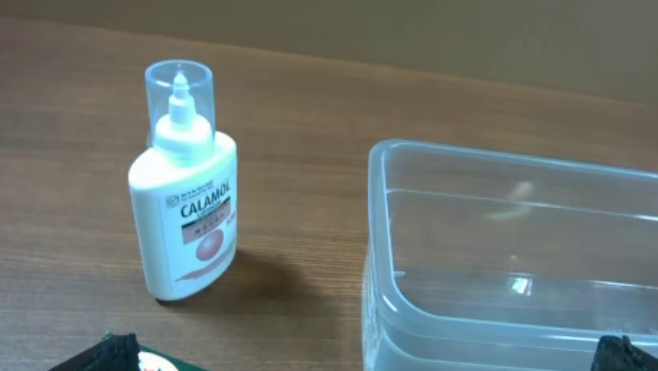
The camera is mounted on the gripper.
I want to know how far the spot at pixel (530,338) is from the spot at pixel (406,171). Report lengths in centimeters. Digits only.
11.6
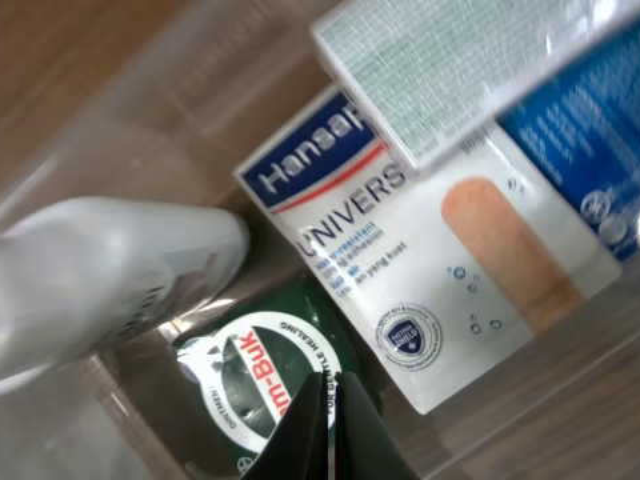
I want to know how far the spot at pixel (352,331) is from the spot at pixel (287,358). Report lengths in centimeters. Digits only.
2.7
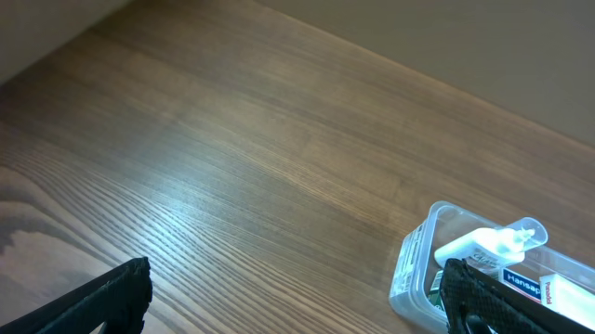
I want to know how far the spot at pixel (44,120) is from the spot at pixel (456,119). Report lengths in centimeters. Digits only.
69.6
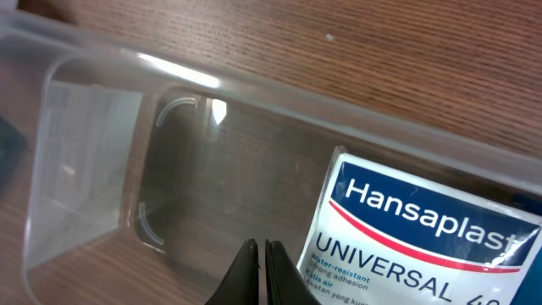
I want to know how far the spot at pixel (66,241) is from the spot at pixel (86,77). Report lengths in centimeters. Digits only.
12.2
